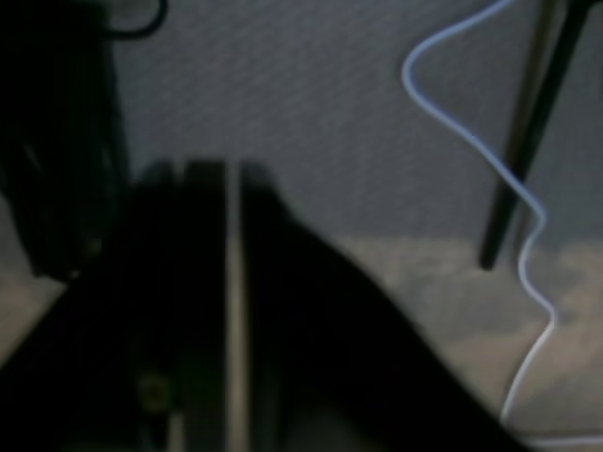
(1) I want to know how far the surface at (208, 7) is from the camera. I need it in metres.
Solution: 0.622 m
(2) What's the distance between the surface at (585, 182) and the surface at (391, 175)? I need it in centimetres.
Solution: 21.3 cm
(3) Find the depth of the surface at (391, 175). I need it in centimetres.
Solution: 75.6 cm
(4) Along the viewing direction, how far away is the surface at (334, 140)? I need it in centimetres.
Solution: 72.0 cm
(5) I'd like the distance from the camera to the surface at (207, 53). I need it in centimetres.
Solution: 64.4 cm
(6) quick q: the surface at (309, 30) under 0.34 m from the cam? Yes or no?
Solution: no
